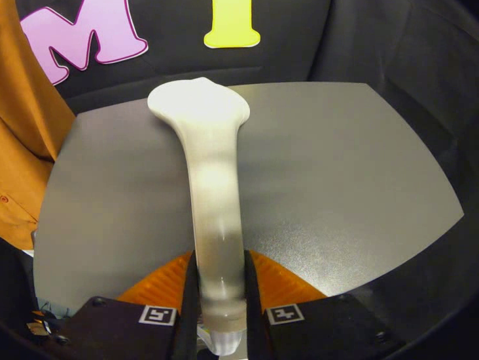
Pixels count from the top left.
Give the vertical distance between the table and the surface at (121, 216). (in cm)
Roughly 0.0 centimeters.

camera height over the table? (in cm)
Roughly 18.0 centimeters.

